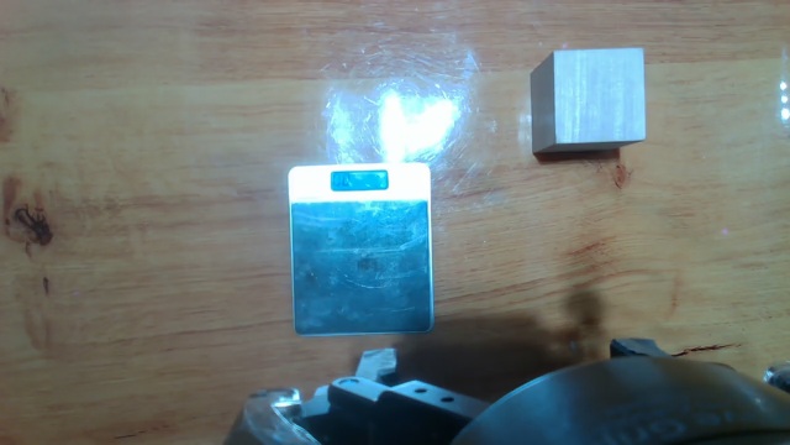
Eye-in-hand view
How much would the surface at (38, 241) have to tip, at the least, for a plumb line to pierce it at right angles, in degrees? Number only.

0

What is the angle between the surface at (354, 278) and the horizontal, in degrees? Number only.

3

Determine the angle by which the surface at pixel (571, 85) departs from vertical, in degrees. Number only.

89

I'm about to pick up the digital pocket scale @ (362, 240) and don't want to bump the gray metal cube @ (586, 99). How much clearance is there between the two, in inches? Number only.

3.0

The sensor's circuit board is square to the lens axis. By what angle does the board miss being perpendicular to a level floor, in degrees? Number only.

89

